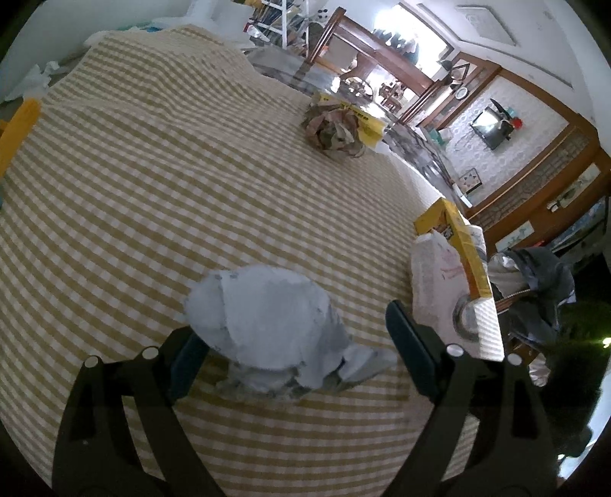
### Compute the depth of the pink wrapper at <435, 279> in camera coordinates.
[a] 0.172 m
[b] 0.049 m
[c] 0.026 m
[d] 0.092 m
a

### Is the white paper wad at <267, 329> more remote from the camera than the brown wad at <334, 132>?
[a] No
[b] Yes
a

### What's the range from the camera to the yellow carton at <464, 245>?
[a] 0.131 m
[b] 0.210 m
b

### How far is the spot at pixel <245, 192> from where the picture was taken?
[a] 0.310 m
[b] 0.169 m
[c] 0.093 m
b

### Could you figure out which of the spot at pixel <145, 145> and the spot at pixel <127, 269> is farther away?
[a] the spot at pixel <145, 145>
[b] the spot at pixel <127, 269>
a

### Give the depth of the spot at pixel <263, 327> relative to the camera.
[a] 0.056 m
[b] 0.083 m
b

### Straight-line distance, the pink wrapper at <435, 279> to the white paper wad at <267, 329>?
[a] 0.299 m
[b] 0.152 m
b

